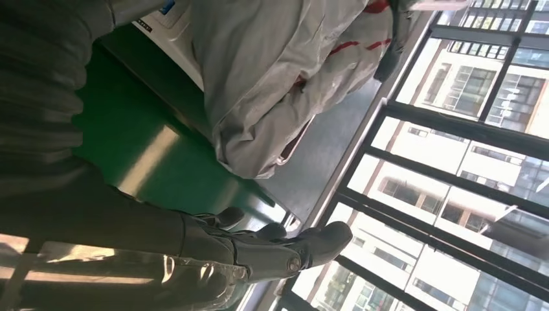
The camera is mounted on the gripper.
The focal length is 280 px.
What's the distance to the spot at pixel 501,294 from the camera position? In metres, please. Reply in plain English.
The camera is separated from the spot at pixel 501,294 by 2.24 m.
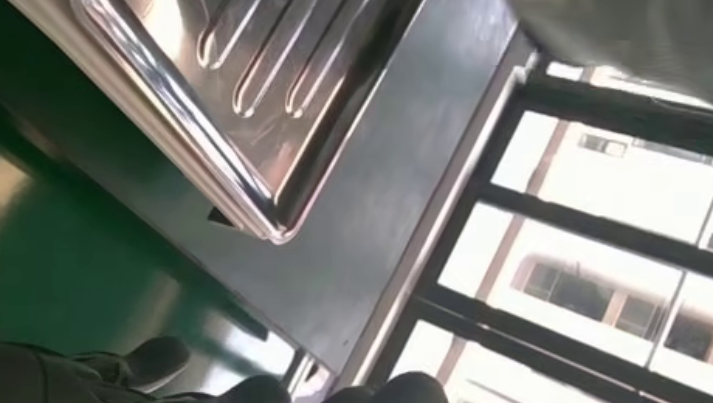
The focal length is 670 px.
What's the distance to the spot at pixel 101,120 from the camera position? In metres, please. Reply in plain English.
The camera is separated from the spot at pixel 101,120 by 0.35 m.
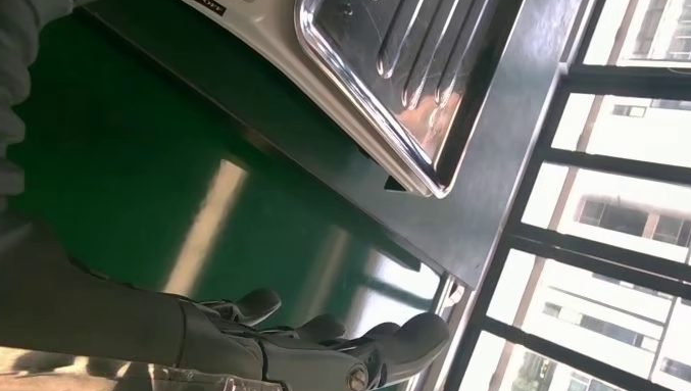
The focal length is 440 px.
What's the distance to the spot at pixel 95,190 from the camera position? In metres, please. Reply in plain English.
The camera is separated from the spot at pixel 95,190 by 0.25 m.
